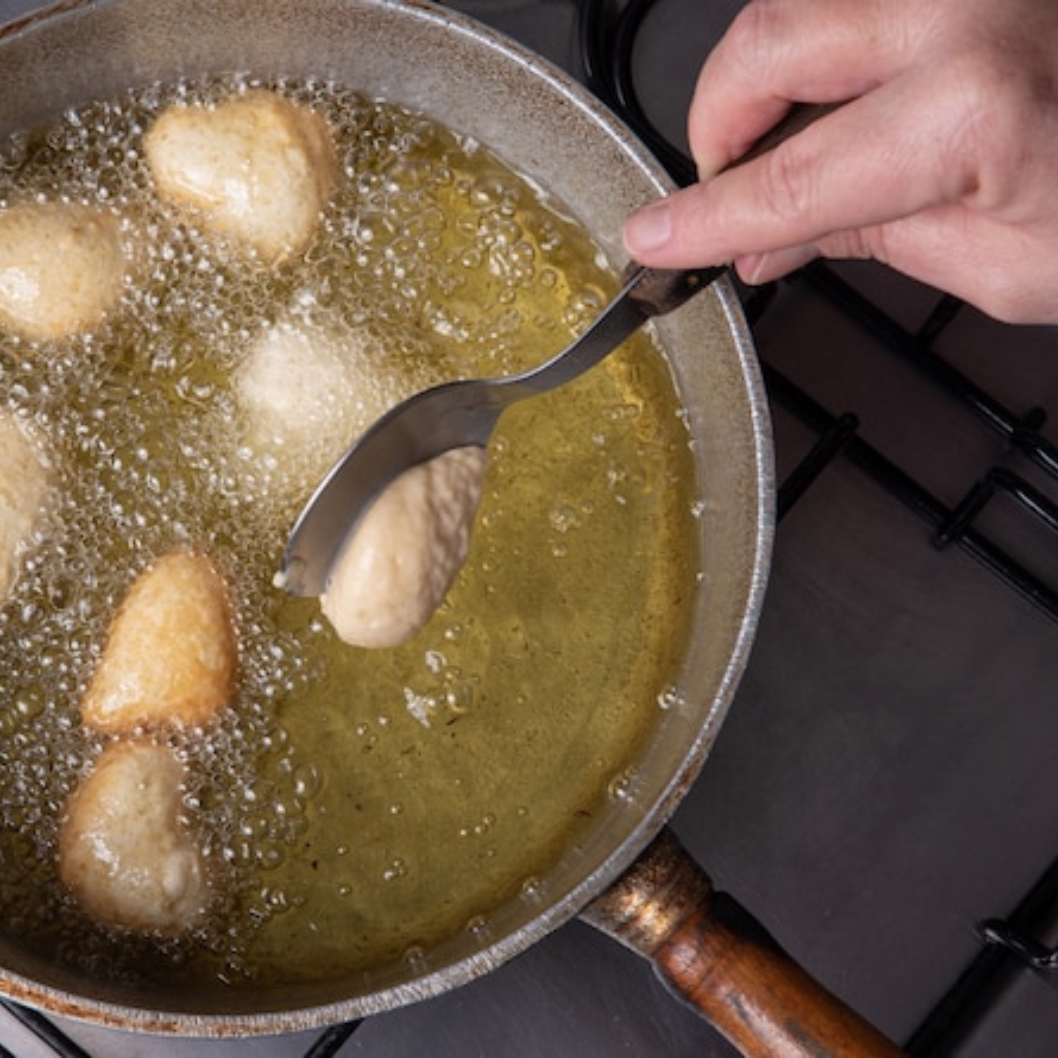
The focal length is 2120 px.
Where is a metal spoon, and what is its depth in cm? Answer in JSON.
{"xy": [479, 405], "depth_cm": 48.1}
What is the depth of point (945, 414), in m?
0.525
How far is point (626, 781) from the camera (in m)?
0.489
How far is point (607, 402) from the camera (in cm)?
50.7
